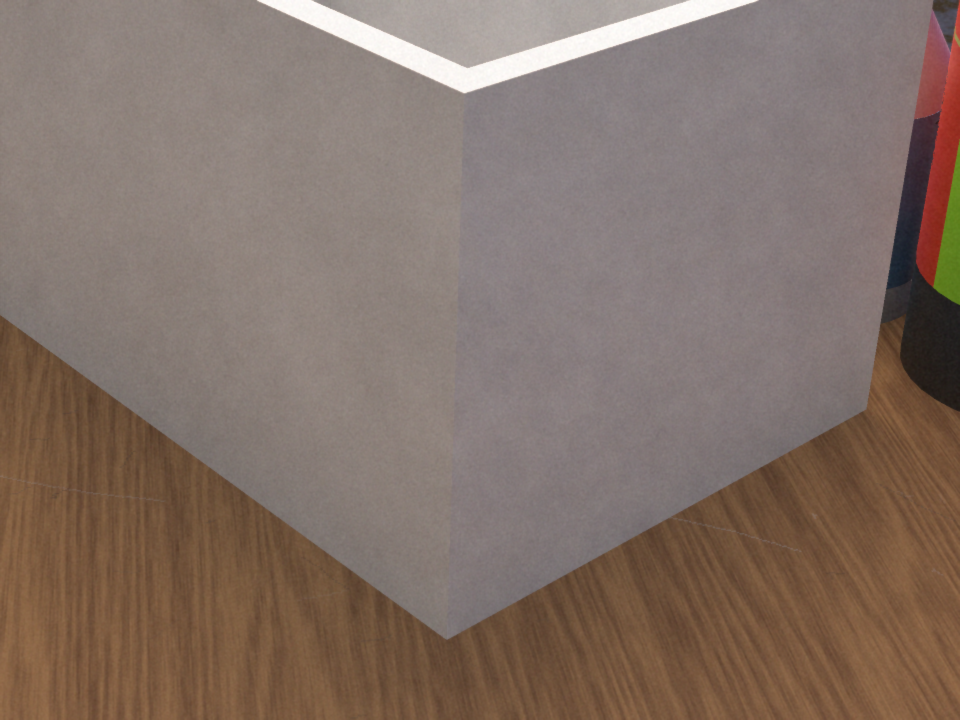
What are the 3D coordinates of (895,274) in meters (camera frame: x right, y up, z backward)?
(0.158, 0.032, -0.705)

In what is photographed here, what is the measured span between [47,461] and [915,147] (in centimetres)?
32.9

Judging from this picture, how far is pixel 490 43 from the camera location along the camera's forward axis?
728mm

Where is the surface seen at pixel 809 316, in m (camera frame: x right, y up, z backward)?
(0.108, 0.014, -0.607)

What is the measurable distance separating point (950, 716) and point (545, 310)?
0.526ft

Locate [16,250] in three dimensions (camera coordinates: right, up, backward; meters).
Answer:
(-0.167, 0.039, -0.668)

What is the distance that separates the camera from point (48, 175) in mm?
631

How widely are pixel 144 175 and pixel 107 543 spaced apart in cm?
11.6

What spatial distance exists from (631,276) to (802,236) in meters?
0.081

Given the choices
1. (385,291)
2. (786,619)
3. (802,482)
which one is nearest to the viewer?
(385,291)

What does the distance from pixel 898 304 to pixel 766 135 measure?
7.38 inches

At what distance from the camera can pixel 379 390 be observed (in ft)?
1.718

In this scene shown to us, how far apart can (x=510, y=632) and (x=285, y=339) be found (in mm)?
109

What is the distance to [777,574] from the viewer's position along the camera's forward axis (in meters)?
0.573

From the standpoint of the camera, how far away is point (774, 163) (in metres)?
0.558

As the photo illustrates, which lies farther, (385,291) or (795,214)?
(795,214)

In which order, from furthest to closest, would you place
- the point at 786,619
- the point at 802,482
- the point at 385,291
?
the point at 802,482
the point at 786,619
the point at 385,291

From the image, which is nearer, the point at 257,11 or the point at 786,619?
the point at 257,11

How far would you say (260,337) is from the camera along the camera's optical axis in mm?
562

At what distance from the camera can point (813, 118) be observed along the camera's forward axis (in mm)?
563

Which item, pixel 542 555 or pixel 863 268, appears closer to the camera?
pixel 542 555

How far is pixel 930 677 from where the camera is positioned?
532mm

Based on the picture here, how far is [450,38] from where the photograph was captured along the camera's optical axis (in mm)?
745
